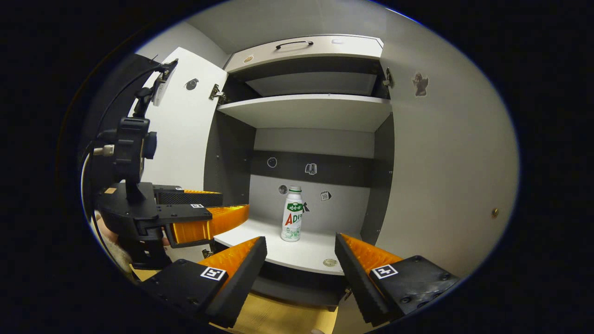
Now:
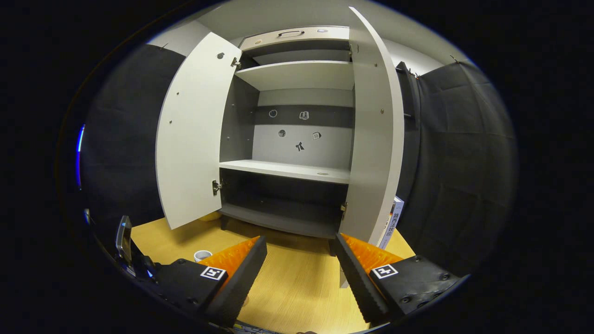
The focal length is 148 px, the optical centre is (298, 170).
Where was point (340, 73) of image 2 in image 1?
[366, 115]
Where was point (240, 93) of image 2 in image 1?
[227, 134]
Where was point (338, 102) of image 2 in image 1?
[355, 151]
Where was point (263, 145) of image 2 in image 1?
[261, 202]
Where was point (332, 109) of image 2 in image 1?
[348, 162]
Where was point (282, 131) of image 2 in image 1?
[283, 187]
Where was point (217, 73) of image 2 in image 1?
[189, 114]
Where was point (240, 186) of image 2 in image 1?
hidden
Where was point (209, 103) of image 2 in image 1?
[181, 162]
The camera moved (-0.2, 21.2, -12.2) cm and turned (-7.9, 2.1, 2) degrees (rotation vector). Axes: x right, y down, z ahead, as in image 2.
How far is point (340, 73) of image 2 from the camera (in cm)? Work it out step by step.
In image 1: (366, 115)
Lens distortion: too large to triangulate
Estimated depth ≈ 43.8 cm
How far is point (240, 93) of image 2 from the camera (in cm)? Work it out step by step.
In image 1: (227, 134)
Lens distortion: too large to triangulate
Estimated depth ≈ 54.0 cm
